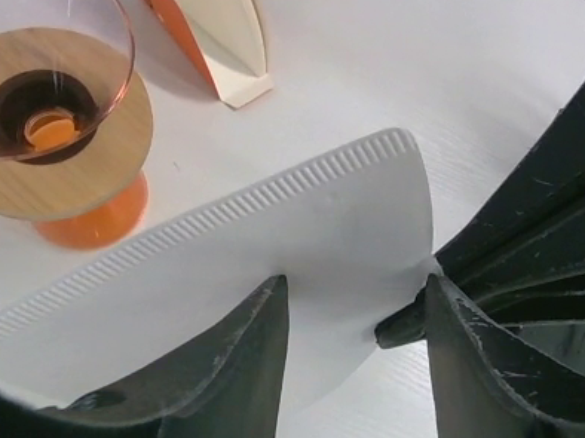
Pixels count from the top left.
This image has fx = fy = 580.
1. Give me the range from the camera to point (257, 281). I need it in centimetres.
It's about 15.2 cm away.
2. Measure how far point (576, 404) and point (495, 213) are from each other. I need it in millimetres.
Just about 82 mm.
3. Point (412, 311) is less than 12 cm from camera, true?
no
